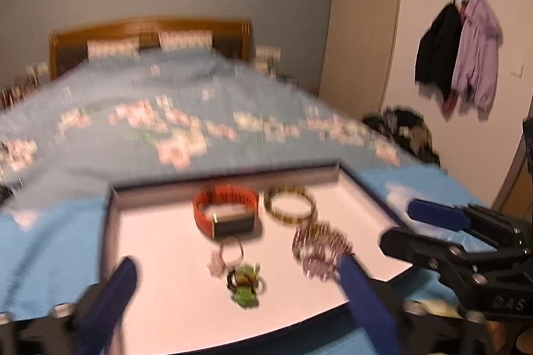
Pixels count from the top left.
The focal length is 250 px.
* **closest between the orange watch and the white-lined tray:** white-lined tray
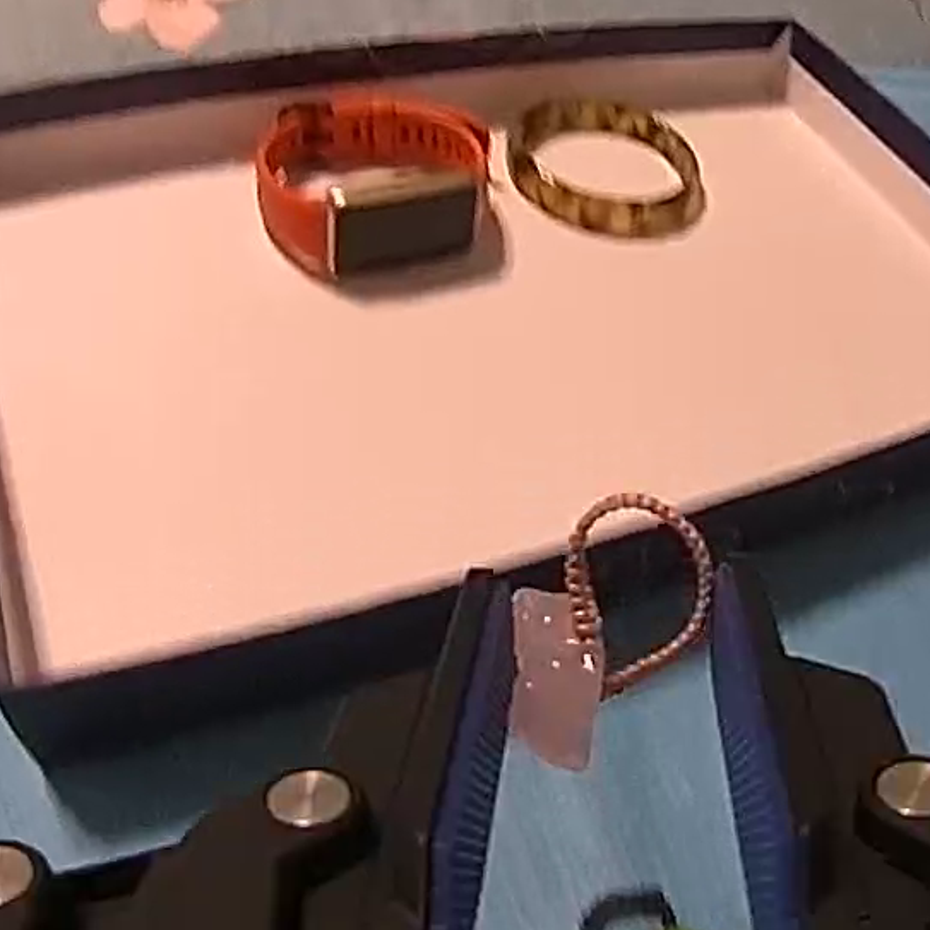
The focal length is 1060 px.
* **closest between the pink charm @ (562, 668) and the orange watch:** pink charm
